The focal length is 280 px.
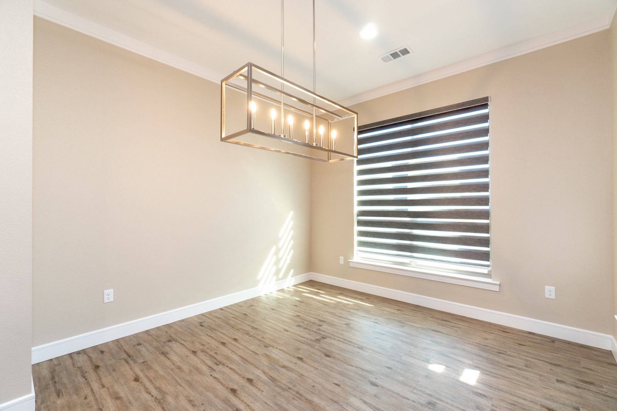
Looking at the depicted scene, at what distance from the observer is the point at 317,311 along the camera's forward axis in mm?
3400

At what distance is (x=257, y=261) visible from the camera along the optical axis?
3.99 metres

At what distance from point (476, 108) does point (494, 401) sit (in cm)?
287

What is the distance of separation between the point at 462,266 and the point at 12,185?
13.3 ft

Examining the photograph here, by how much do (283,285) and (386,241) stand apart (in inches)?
68.1

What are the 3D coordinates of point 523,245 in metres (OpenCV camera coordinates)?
(2.22, 0.41, 2.88)

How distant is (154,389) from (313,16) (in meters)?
3.05

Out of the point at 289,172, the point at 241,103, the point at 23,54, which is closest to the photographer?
the point at 23,54

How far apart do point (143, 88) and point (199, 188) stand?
1.17 metres

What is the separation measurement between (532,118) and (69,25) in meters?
4.43

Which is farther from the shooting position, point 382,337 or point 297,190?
point 297,190

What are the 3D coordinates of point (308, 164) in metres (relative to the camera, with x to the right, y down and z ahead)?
(0.00, -0.72, 4.87)

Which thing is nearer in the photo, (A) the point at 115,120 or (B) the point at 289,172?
(A) the point at 115,120

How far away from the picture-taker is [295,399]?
72.7 inches

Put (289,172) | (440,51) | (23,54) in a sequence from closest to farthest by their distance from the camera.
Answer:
(23,54)
(440,51)
(289,172)

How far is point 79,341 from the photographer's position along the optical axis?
2459 millimetres

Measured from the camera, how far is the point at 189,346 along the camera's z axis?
8.40 feet

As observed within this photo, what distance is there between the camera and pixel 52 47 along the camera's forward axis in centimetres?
235

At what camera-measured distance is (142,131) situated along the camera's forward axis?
2.86 meters

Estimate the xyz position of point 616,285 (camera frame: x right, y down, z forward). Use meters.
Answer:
(2.56, 0.66, 2.31)

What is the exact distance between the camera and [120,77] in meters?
2.71

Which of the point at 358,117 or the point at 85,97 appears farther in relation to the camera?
the point at 358,117

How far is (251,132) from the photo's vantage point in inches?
66.8
